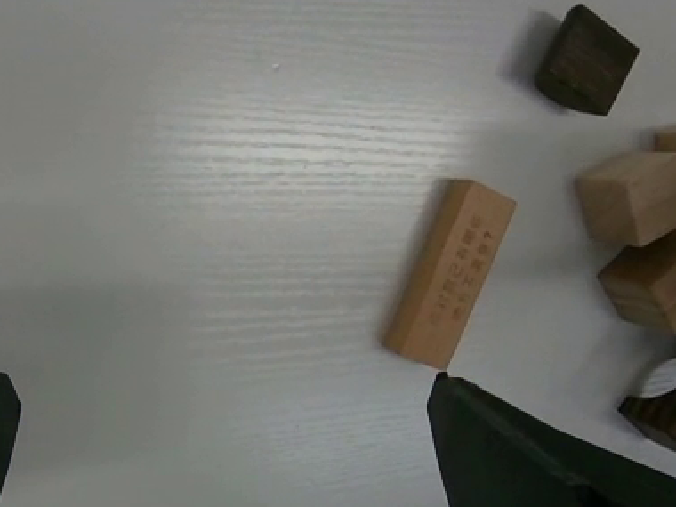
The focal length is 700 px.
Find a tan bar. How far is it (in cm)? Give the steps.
Pixel: (450, 269)
Edge pixels: (410, 360), (484, 185)
Size in the image = √((484 − 410)² + (360 − 185)²) = 190 px
Actual size ≈ 7.5 cm
Depth = focal length × actual size / size in the image = 700 × 7.5 / 190 = 27.6 cm
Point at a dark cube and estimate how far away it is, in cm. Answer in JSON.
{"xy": [587, 61], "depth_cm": 27.1}
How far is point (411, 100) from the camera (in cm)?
27.1
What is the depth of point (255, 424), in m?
0.281
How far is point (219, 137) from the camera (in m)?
0.254
